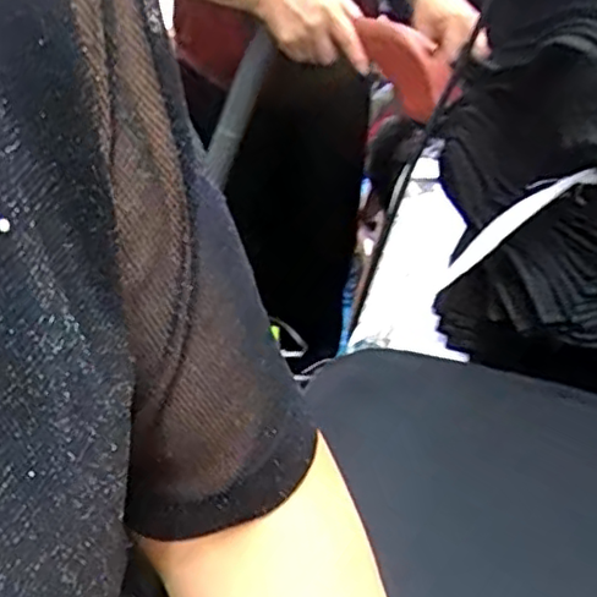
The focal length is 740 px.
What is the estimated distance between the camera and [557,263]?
1.660 ft

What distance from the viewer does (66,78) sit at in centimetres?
17.0

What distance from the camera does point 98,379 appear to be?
0.179 metres

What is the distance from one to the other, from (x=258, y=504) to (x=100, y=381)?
4.18 inches

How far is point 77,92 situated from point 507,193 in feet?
1.497

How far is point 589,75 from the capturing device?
0.476m

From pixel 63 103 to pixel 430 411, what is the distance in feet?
1.255

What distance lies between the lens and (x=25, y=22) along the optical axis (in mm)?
162

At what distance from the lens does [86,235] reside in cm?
17.9

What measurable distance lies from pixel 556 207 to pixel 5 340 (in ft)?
1.502

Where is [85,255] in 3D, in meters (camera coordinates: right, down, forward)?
(-0.053, -0.011, 0.180)

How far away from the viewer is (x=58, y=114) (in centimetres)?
17.0

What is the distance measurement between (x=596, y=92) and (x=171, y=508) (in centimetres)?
35.6

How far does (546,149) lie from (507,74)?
0.382 feet

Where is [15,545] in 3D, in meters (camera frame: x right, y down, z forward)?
(-0.057, 0.049, 0.138)

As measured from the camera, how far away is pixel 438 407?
0.503 meters

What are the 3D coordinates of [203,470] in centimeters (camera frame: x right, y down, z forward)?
(-3.2, 5.8, 24.5)

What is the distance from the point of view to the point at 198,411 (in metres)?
0.232
